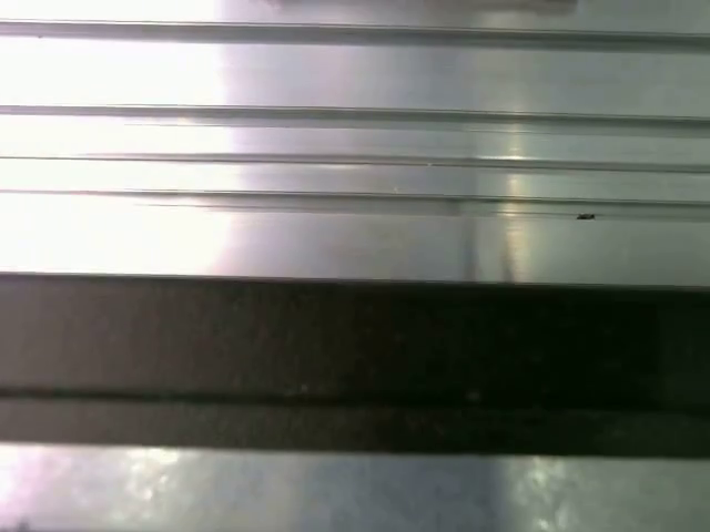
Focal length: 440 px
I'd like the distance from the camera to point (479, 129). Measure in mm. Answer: 209
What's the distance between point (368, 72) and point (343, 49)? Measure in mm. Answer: 16
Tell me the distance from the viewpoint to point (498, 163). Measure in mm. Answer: 208
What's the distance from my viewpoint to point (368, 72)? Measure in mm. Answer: 209
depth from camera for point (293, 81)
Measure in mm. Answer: 209
